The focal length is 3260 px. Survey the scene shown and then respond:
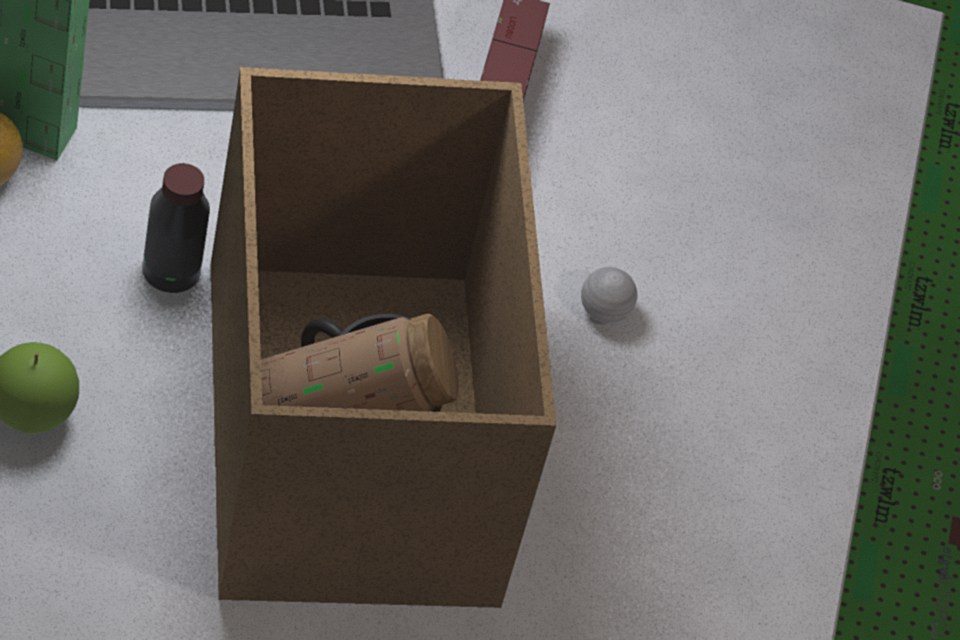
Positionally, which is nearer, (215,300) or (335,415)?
(335,415)

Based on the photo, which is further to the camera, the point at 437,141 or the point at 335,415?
the point at 437,141

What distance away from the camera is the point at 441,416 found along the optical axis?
212.0 cm

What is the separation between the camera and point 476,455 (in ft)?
7.058

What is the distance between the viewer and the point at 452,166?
7.773 ft

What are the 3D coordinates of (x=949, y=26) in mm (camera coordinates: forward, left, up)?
(3847, -554, 347)

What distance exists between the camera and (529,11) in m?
2.604

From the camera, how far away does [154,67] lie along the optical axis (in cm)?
254.6

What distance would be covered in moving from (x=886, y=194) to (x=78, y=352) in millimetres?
669

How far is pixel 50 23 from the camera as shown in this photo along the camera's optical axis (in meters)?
2.375

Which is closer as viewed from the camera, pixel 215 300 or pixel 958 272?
pixel 215 300

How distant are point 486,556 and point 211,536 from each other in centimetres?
20.1

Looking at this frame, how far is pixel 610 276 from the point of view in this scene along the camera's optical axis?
8.035ft

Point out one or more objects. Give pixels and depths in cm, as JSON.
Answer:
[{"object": "ball", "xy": [609, 294], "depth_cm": 244.4}]

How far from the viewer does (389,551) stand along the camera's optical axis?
223.4cm

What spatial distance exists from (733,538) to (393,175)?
0.362 m

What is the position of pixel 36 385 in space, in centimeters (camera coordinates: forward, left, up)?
(228.6, 31.1, -4.6)

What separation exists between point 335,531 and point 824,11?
0.754 m
